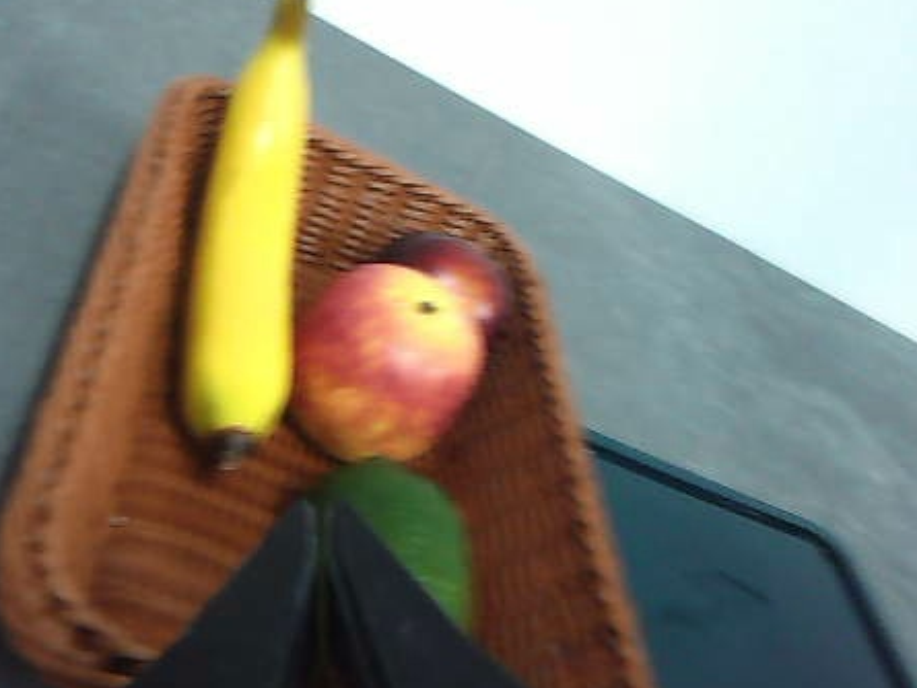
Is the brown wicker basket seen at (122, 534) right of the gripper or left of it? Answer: Should be left.
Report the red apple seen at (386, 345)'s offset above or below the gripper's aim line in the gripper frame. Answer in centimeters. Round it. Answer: Go 6 cm down.
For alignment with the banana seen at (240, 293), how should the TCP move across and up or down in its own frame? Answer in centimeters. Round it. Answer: Move the gripper 3 cm left and 4 cm down.
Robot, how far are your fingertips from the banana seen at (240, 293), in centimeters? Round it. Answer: It's 22 cm.
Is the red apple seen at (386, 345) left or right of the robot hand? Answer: Hmm, right.
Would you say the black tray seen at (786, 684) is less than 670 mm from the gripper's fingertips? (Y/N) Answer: Y
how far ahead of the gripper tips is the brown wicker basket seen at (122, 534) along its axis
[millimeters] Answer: About 142 mm.
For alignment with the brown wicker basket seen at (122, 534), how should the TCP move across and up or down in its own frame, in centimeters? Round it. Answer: It's 6 cm left and 10 cm down.
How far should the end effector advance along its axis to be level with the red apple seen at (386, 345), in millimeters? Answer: About 194 mm along the axis.
